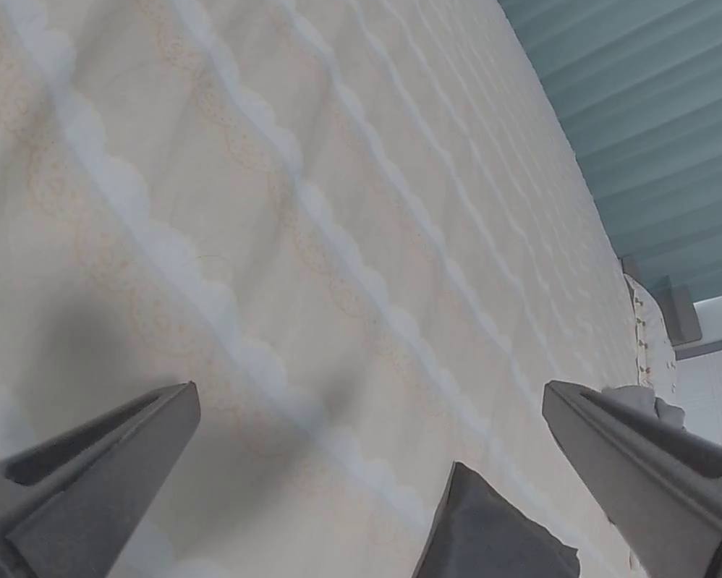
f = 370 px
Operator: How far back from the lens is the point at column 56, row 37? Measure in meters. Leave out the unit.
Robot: 0.093
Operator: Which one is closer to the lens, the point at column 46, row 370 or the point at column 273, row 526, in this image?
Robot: point at column 46, row 370
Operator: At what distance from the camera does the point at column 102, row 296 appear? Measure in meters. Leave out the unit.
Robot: 0.107
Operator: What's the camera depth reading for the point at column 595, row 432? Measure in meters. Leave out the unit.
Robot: 0.073
